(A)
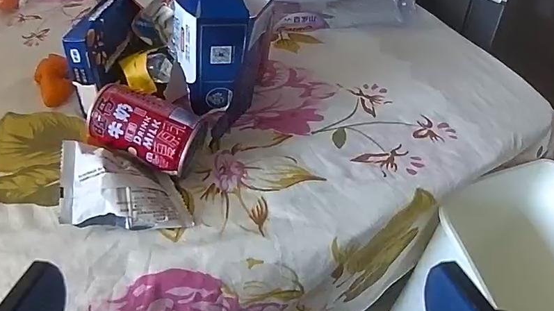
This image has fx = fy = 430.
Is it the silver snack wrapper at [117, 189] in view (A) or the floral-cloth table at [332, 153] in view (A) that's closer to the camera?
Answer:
Between the floral-cloth table at [332, 153] in view (A) and the silver snack wrapper at [117, 189] in view (A), the nearer to the camera turns out to be the silver snack wrapper.
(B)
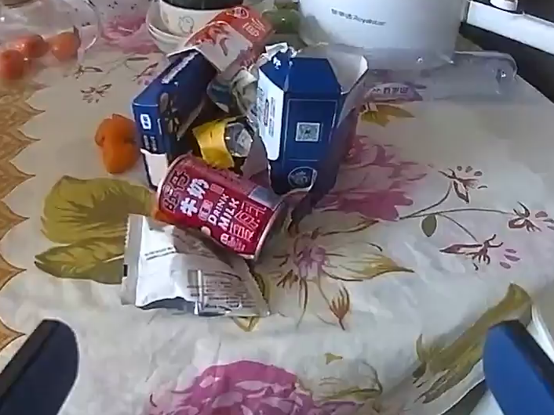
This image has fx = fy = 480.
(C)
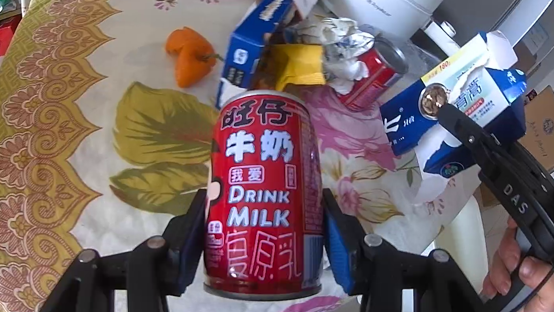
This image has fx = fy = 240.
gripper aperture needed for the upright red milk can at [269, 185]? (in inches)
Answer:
To fit around the upright red milk can at [269, 185], the fingers should spread 1.8 inches.
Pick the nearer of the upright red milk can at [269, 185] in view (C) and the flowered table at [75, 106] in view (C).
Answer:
Between the flowered table at [75, 106] in view (C) and the upright red milk can at [269, 185] in view (C), the nearer to the camera turns out to be the upright red milk can.
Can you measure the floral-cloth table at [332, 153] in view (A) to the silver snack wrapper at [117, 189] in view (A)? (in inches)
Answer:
The vector from the floral-cloth table at [332, 153] in view (A) to the silver snack wrapper at [117, 189] in view (A) has a length of 7.1 inches.
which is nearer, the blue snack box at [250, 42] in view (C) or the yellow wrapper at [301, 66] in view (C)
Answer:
For the blue snack box at [250, 42] in view (C) versus the yellow wrapper at [301, 66] in view (C), closer to the camera is the blue snack box.
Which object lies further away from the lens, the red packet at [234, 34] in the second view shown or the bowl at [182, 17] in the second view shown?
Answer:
Of the red packet at [234, 34] in the second view shown and the bowl at [182, 17] in the second view shown, the one farther from the camera is the bowl.
